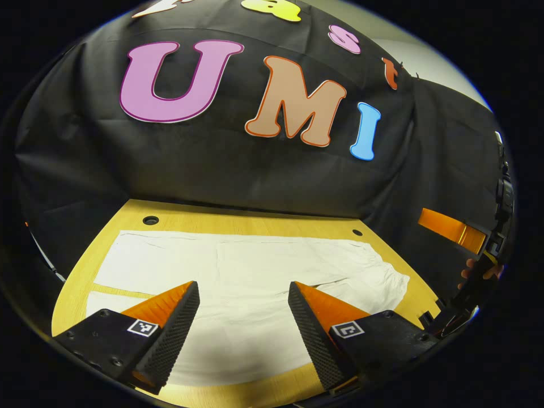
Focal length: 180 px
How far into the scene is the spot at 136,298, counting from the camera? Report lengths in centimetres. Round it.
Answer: 25 centimetres
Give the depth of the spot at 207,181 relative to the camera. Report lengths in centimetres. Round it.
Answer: 58 centimetres
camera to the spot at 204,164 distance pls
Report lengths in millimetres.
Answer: 537 millimetres
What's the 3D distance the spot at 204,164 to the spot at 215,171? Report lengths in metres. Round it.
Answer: 0.05 metres
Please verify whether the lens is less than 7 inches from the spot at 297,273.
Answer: no
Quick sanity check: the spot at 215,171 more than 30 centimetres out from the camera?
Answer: yes
